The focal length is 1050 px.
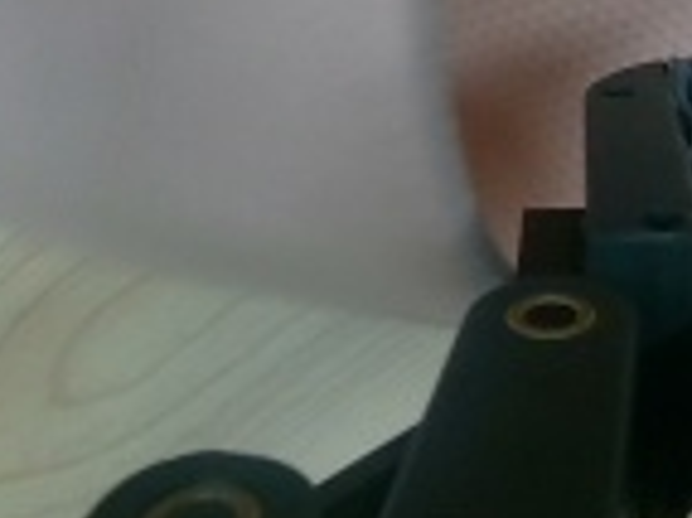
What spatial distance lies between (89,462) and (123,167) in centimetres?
4.6

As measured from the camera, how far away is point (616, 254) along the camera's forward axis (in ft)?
0.27

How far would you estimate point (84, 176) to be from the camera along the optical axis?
0.16 meters

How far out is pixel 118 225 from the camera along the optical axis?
0.543 ft

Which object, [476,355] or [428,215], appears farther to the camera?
[428,215]

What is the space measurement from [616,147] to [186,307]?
0.09 meters

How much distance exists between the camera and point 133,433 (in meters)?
0.17

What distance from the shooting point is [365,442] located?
0.16 metres

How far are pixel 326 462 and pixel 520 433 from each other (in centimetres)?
10.2

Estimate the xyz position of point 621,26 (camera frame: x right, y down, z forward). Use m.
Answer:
(0.038, -0.032, 0.139)

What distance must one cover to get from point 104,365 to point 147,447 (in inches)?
0.55

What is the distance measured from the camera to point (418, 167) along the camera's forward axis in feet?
0.48

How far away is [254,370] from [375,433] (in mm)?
20

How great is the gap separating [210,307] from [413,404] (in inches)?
1.30

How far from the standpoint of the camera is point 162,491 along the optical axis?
2.71 inches

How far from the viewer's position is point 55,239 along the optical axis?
16.8 centimetres

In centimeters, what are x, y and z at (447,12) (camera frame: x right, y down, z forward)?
(1.4, -3.3, 14.2)

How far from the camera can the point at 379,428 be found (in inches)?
6.42

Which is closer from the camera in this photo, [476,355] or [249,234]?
[476,355]

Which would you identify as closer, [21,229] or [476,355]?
[476,355]

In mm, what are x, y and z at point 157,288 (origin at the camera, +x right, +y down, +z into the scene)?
(-26, 4, 166)
